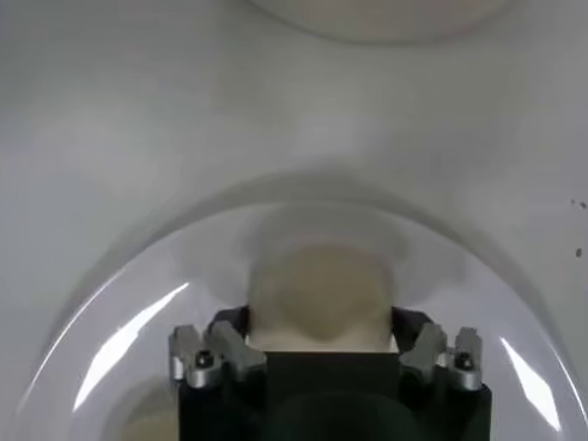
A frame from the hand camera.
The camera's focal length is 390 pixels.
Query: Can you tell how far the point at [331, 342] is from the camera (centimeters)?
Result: 22.3 cm
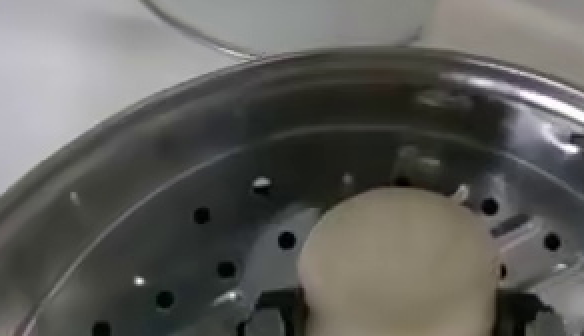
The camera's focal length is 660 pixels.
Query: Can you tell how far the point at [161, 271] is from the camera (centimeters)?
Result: 26.4 cm
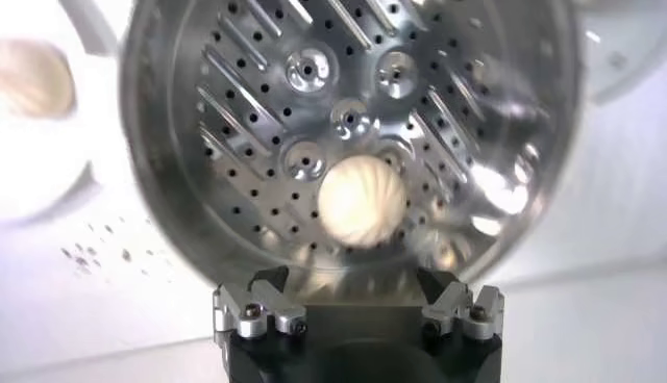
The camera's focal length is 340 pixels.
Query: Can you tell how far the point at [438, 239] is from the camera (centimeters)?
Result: 31.2 cm
